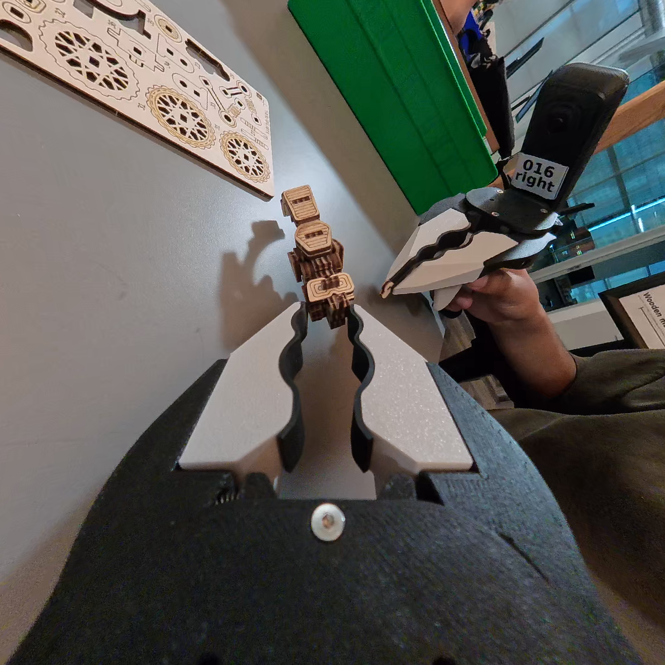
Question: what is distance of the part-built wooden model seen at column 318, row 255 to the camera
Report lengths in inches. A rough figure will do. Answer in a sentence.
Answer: From where the picture was taken, the part-built wooden model seen at column 318, row 255 is about 6 inches away.

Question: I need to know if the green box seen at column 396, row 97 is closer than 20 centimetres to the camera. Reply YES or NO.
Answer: NO

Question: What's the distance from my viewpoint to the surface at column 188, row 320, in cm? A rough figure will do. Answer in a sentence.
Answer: Seen from the camera, the surface at column 188, row 320 lies at a depth of 12 centimetres.

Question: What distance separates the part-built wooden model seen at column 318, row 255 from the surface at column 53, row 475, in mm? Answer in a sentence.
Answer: Taking depth into account, the part-built wooden model seen at column 318, row 255 and the surface at column 53, row 475 are 125 millimetres apart.

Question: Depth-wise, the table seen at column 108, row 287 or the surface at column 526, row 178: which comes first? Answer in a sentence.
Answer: Comparing the table seen at column 108, row 287 with the surface at column 526, row 178, the nearer to the camera is the table seen at column 108, row 287.

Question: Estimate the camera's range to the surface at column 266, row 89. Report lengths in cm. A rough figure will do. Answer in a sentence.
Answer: Along the camera's viewing axis, the surface at column 266, row 89 is 22 centimetres out.

